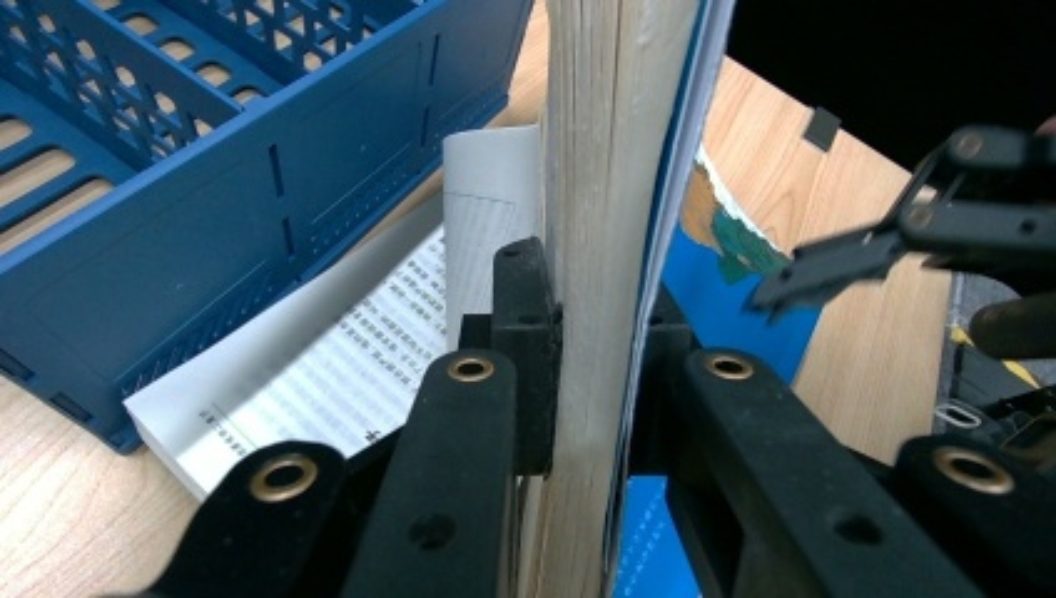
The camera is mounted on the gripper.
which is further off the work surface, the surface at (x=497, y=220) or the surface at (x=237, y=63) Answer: the surface at (x=497, y=220)
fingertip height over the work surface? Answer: about 130 mm
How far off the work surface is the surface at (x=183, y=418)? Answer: about 22 mm
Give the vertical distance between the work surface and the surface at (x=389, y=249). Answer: about 17 mm
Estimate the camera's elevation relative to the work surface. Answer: about 216 mm
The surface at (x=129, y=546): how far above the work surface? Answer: about 0 mm
